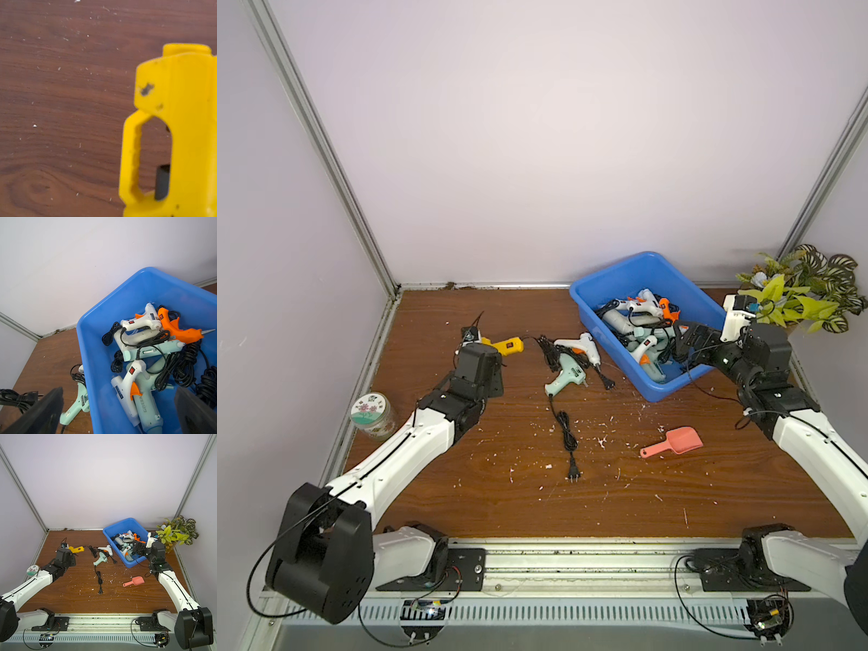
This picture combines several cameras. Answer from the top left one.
Looking at the surface at <184, 40> and the surface at <61, 212>, what sits nearer the lens is the surface at <61, 212>.
The estimated distance from the surface at <100, 123> to the surface at <163, 36> is 13 cm.
From where the picture was taken, the surface at <163, 36> is about 30 cm away.
The vector from the surface at <85, 64> to the surface at <184, 40> has a length of 13 cm.
